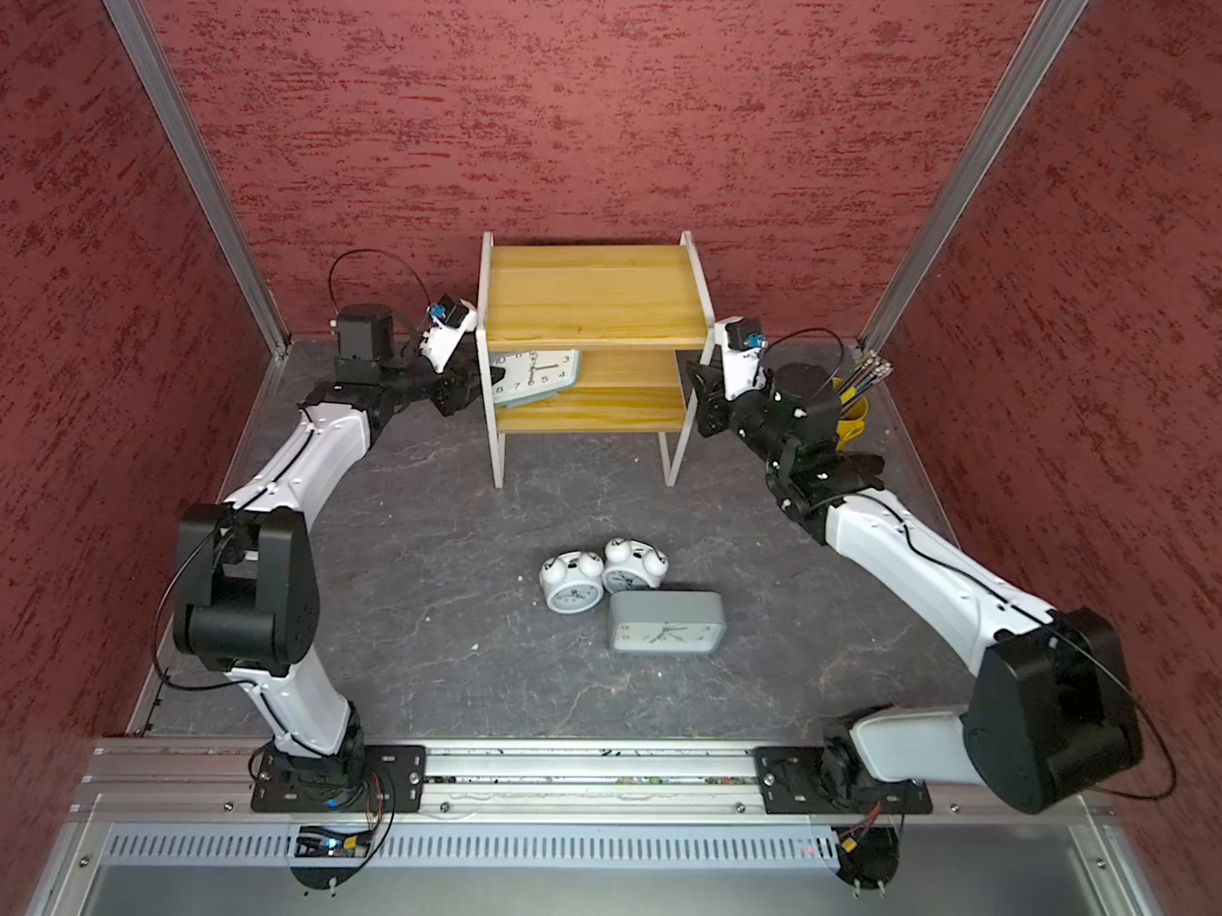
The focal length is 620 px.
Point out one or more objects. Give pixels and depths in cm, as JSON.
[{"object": "perforated grey cable tray", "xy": [807, 844], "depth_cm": 72.0}]
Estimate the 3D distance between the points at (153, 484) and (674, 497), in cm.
78.2
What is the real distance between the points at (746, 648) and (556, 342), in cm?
50.5
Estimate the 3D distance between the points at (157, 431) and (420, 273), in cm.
49.8
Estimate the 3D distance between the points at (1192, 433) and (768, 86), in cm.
64.5
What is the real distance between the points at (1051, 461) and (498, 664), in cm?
79.3
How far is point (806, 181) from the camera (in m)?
1.00
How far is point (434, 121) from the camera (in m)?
0.92
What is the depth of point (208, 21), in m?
0.82
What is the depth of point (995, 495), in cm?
93.6
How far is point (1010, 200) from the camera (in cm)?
90.8
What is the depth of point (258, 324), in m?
1.20
